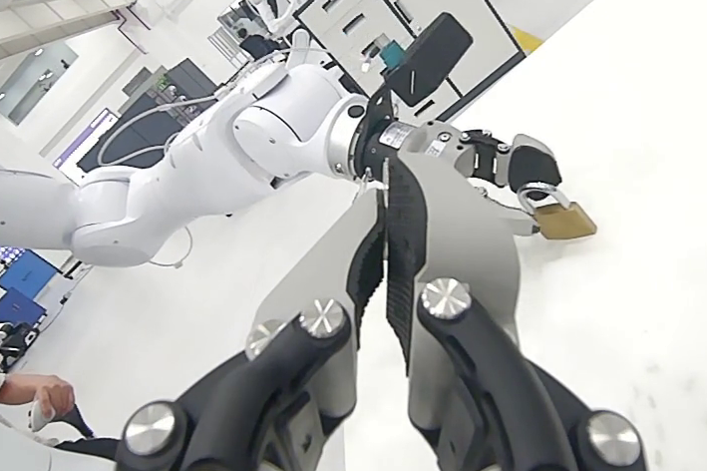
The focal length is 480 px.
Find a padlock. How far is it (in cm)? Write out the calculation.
Pixel: (565, 222)
Edges: (530, 182), (576, 237)
Size in pixels = √((576 − 530)² + (237 − 182)²) = 72 px
True size ≈ 5.7 cm
Depth = focal length × true size ÷ size in pixels = 480 × 5.7 ÷ 72 = 38.0 cm
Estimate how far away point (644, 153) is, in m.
0.385
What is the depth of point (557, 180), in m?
0.380
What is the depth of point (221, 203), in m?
0.481
